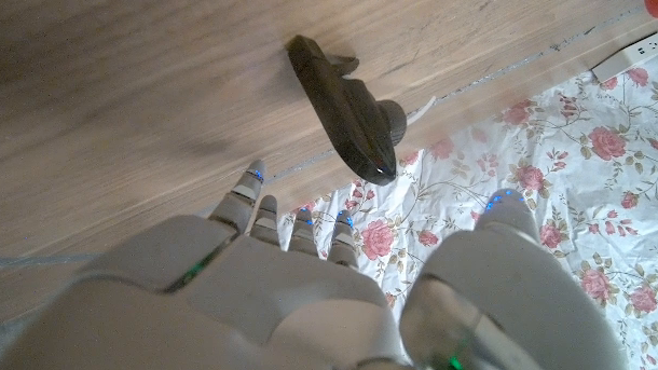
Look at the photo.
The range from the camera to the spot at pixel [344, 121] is 126 millimetres.
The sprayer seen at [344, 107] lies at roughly 128 millimetres from the camera.
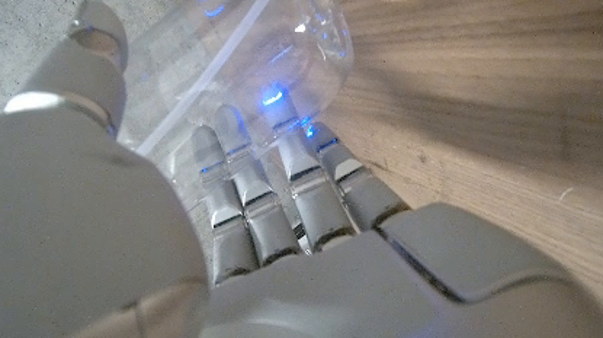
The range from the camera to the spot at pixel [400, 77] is 199 millimetres.
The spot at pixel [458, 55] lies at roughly 154 millimetres from the camera.
